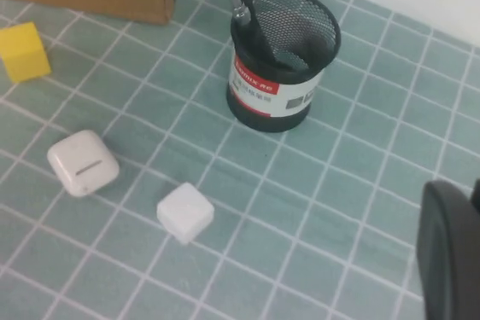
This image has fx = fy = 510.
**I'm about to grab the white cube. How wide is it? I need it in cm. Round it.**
4 cm

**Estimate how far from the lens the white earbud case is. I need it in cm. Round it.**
45 cm

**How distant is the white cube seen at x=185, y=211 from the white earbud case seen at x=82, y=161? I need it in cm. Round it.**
10 cm

